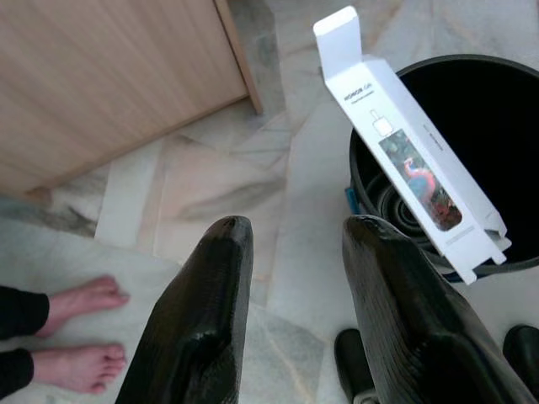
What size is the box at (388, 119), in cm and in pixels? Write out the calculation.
Actual span ≈ 32.8 cm
Opposite edges: (319, 21), (487, 259)
Apparent span = √((487 − 319)² + (259 − 21)²) = 291 px
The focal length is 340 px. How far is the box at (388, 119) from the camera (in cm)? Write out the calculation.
Distance = focal length × actual span / apparent span = 340 × 32.8 / 291 = 38.3 cm
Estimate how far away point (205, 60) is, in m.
0.591
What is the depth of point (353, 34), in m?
0.397
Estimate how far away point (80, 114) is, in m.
0.598
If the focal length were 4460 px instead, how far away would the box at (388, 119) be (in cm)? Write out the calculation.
Distance = focal length × actual span / apparent span = 4460 × 32.8 / 291 = 502.7 cm
